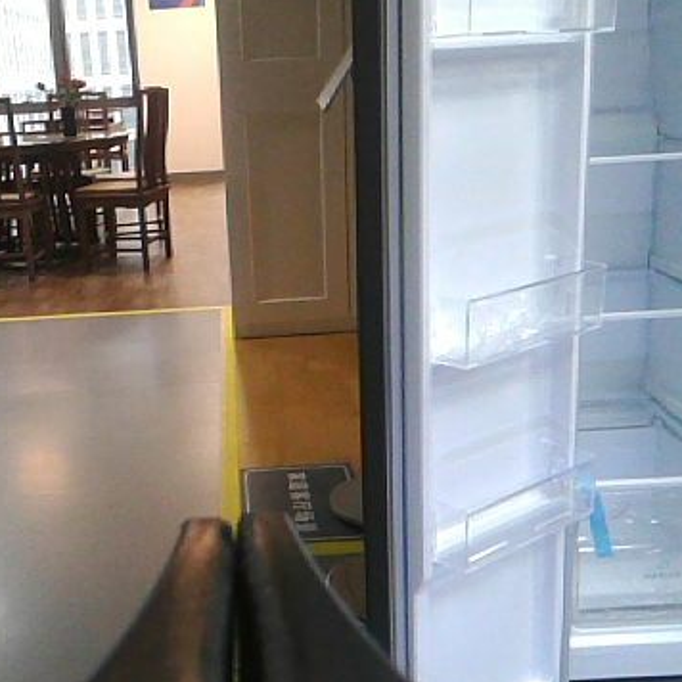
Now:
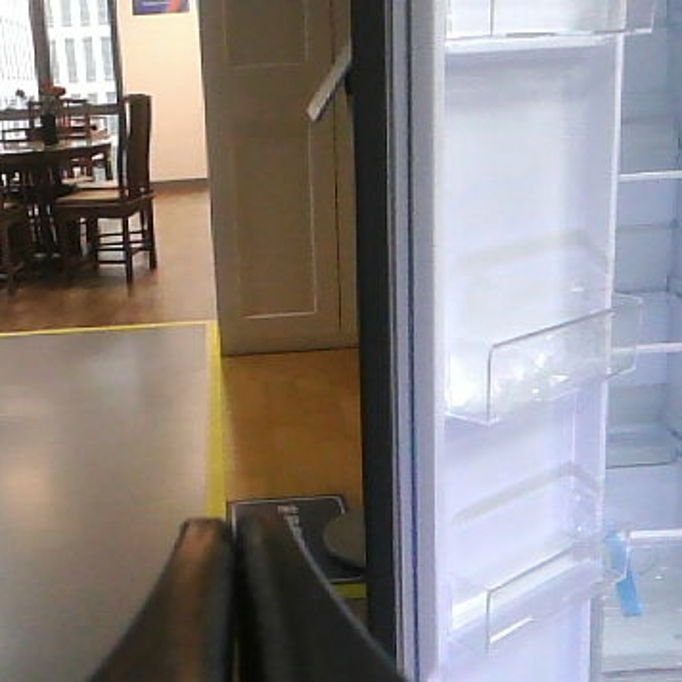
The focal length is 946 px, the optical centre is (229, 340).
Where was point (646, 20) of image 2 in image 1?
[609, 19]
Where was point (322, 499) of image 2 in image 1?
[329, 467]
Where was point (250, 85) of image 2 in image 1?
[263, 78]
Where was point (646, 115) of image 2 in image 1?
[628, 106]
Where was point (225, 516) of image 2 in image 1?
[238, 482]
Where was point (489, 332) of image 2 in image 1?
[471, 293]
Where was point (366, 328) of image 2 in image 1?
[363, 288]
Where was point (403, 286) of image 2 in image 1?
[394, 250]
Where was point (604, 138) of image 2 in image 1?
[574, 124]
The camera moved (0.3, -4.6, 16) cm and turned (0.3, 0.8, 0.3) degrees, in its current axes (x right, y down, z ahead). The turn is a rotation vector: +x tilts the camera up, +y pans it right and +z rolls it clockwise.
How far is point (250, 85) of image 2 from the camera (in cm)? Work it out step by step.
Match in image 1: (263, 78)
Lens distortion: small
Corrected for the turn = (263, 78) rotated by (-0.3, -0.8, -0.3) degrees = (248, 83)
Shift in x = 248 - 250 = -2 px, too small to triangulate
Estimated depth ≈ 361.0 cm
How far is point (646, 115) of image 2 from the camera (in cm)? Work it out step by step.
Match in image 1: (628, 106)
Lens distortion: small
Corrected for the turn = (628, 106) rotated by (-0.3, -0.8, -0.3) degrees = (611, 111)
Shift in x = 611 - 646 = -35 px
Pixels from centre = 611 - 229 = 382 px
Depth = (focal length * move right - pixels from centre * move ahead) / shift = (946 * 0.3 - 382 * 16) / (-35) = (283.8 - 6112) / (-35) = -5828.2 / (-35) = 166.5 cm
